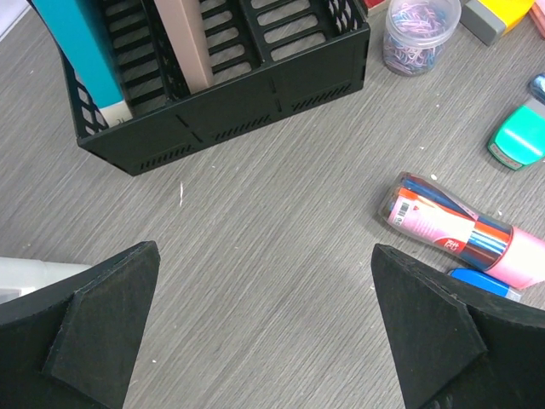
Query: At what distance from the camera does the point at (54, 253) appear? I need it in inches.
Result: 14.9 in
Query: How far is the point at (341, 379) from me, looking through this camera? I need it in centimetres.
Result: 31.0 cm
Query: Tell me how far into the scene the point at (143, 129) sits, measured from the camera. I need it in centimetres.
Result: 31.0 cm
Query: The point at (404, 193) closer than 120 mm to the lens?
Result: no
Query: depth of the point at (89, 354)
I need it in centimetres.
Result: 9.3 cm
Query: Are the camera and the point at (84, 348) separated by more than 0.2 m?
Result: no
